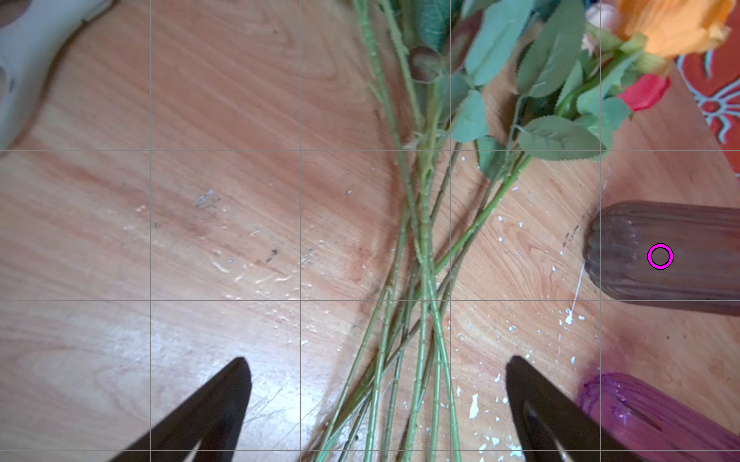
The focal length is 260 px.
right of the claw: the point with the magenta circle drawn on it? Yes.
